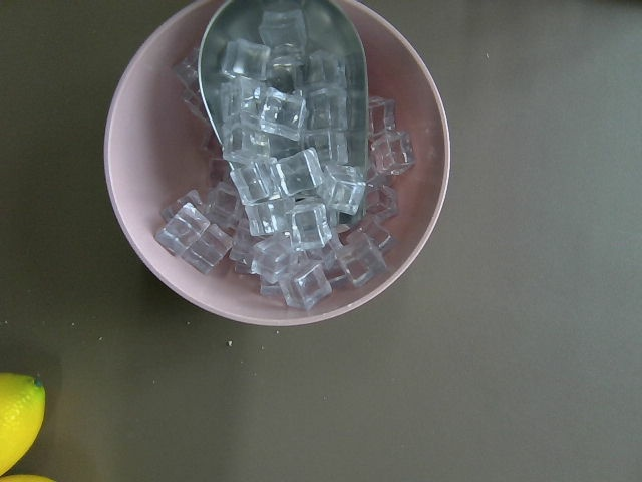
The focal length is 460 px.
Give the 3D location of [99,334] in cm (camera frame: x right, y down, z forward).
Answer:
(-17.1, 7.3, 35.6)

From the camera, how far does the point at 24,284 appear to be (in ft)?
1.169

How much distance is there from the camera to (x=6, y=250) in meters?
0.357

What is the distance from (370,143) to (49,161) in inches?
9.81

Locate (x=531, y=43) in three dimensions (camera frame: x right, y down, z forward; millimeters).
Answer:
(169, -158, 374)

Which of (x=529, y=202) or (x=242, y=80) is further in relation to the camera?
(x=529, y=202)

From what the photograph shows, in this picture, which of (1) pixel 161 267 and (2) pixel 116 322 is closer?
(1) pixel 161 267

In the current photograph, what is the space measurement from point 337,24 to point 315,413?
273 mm

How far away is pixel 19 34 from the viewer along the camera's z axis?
36.4 cm

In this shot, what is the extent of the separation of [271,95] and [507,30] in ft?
0.727

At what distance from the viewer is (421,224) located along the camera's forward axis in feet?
0.923

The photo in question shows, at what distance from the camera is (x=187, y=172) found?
337mm

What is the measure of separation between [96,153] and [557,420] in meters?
0.416

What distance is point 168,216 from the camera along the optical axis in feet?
1.002

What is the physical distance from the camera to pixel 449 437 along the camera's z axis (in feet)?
1.180

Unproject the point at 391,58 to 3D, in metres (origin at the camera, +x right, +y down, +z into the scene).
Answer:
(0.043, -0.112, 0.288)

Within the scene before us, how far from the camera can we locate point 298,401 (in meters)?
0.358

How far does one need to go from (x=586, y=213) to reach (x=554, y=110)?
8.6 centimetres

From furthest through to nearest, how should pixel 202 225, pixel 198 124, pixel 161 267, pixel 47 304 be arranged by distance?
1. pixel 47 304
2. pixel 198 124
3. pixel 202 225
4. pixel 161 267

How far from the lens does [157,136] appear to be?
30.7 centimetres

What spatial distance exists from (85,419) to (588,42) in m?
0.496

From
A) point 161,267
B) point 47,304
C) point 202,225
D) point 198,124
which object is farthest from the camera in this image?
point 47,304

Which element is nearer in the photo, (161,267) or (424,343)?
(161,267)
